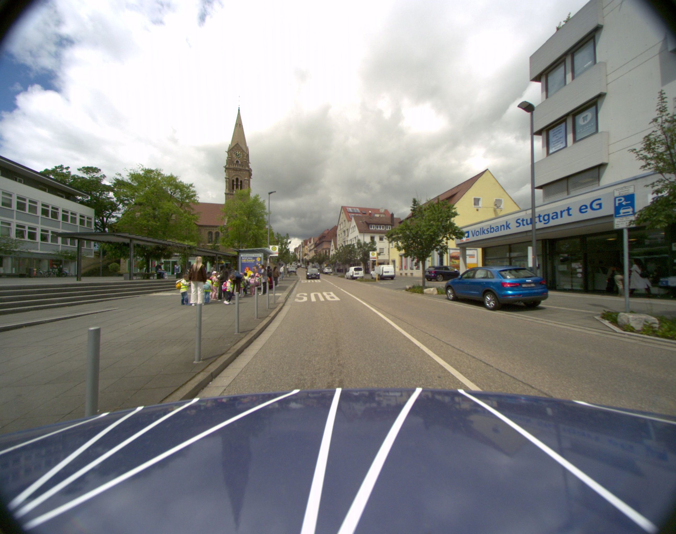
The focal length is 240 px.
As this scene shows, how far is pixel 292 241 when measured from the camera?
2631 cm

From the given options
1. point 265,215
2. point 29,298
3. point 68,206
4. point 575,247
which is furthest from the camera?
point 265,215

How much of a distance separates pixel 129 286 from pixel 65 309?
422cm

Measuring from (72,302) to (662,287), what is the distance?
22.3 metres

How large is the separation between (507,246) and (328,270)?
135 ft

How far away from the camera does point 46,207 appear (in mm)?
31163

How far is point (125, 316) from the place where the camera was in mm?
7417

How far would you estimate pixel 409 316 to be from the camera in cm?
836

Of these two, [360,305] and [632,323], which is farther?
[360,305]

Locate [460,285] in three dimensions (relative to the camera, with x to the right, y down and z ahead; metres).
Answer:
(5.35, 0.71, 10.47)

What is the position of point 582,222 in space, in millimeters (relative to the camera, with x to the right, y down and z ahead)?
(10586, -2046, 10326)

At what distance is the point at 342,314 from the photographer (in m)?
8.83

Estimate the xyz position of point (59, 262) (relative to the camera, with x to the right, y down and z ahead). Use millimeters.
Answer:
(-38836, -958, 32981)

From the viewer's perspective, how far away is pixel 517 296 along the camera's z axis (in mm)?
7956

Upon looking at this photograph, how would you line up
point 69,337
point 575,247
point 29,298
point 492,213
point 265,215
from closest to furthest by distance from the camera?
point 69,337, point 29,298, point 575,247, point 492,213, point 265,215

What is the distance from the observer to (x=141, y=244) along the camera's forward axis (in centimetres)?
1605

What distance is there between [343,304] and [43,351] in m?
8.84

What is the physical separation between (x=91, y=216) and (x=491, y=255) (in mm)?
56301

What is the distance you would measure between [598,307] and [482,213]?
2225cm

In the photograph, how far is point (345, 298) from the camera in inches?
499

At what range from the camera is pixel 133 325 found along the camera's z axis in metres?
6.46

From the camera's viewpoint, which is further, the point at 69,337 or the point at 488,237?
the point at 488,237

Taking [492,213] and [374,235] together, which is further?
[374,235]
